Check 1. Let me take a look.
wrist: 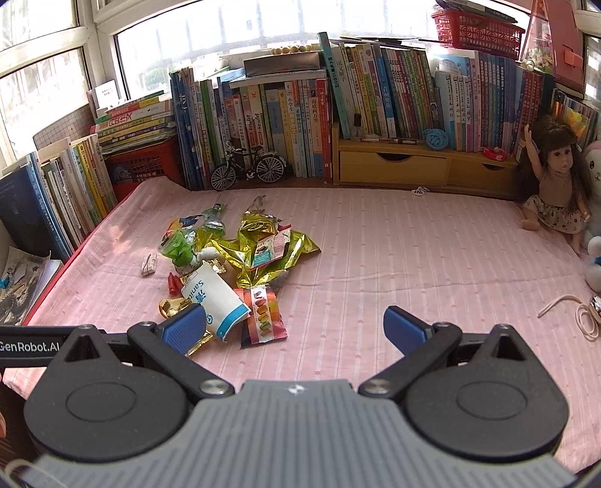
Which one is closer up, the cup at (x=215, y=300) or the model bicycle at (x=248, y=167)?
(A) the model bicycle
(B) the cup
B
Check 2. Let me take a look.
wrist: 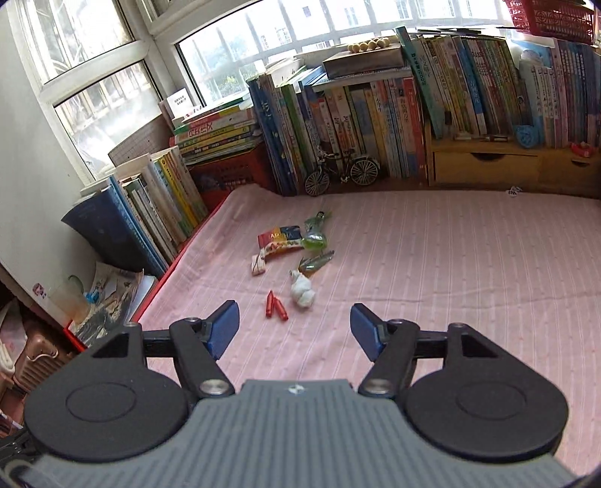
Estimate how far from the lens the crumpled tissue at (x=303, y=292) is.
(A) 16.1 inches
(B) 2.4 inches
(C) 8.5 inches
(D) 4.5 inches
A
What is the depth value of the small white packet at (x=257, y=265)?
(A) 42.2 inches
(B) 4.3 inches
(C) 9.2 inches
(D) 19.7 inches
D
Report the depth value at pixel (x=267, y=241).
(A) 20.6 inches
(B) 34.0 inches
A
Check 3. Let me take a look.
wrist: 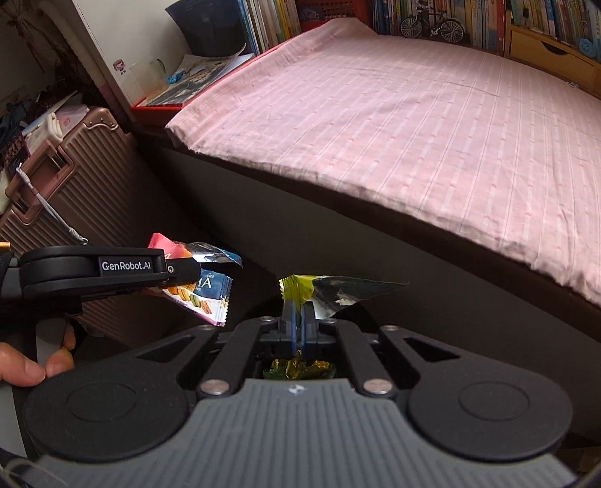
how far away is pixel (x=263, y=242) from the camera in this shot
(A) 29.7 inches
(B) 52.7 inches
A
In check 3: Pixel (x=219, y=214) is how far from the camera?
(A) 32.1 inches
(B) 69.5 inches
A
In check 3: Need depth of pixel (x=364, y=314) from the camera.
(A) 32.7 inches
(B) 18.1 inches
B
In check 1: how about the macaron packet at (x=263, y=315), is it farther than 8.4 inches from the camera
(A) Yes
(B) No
A
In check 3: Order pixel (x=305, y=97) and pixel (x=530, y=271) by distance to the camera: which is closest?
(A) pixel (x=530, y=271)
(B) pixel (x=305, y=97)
A
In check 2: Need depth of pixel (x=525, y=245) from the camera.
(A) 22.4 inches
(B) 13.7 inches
B
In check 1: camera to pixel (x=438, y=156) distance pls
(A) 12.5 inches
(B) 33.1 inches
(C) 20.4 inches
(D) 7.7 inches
C
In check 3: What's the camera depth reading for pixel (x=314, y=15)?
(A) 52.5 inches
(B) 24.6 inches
B
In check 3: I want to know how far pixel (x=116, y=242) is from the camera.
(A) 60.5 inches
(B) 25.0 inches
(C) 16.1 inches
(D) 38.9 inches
B
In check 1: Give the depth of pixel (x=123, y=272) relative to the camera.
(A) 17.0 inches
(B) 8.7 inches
A
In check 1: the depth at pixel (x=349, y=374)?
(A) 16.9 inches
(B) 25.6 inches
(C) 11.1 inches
C
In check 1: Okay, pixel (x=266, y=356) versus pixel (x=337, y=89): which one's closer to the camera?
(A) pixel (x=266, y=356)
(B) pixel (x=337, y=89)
A
